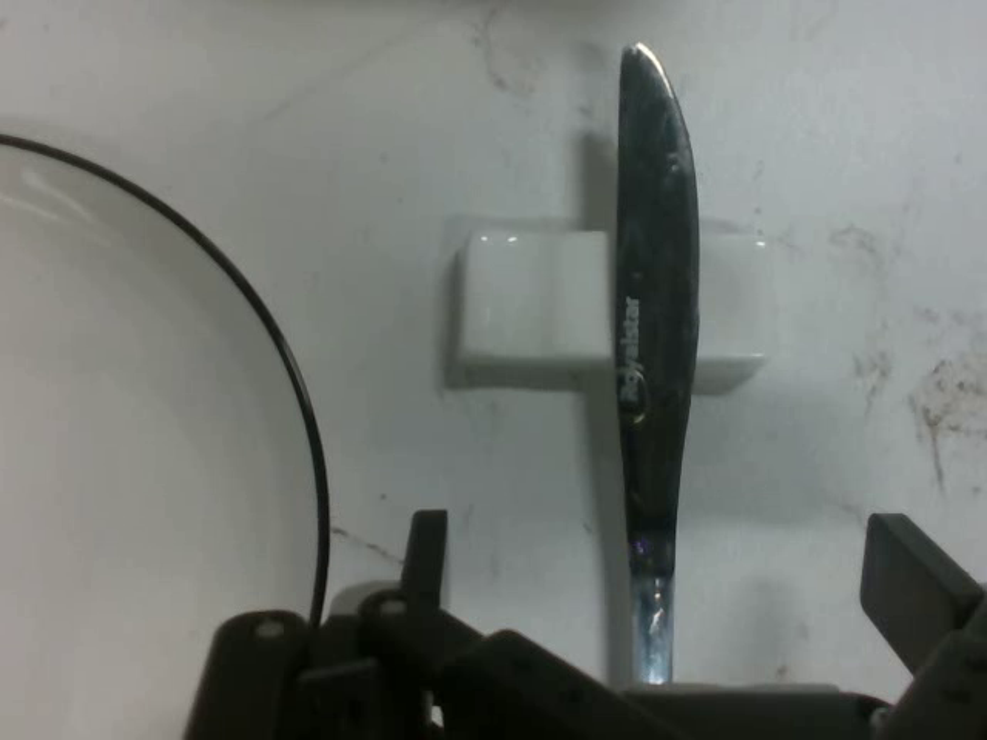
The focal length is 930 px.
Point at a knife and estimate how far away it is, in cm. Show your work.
Position in the image: (656, 315)
Opposite edges: (616, 363), (694, 363)
Span in the image = 694 - 616 = 78 px
Actual span ≈ 1.8 cm
Distance from the camera = focal length · actual span / span in the image = 930 · 1.8 / 78 = 21.5 cm
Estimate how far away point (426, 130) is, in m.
0.24
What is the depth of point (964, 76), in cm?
24.5
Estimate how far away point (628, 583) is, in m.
0.23
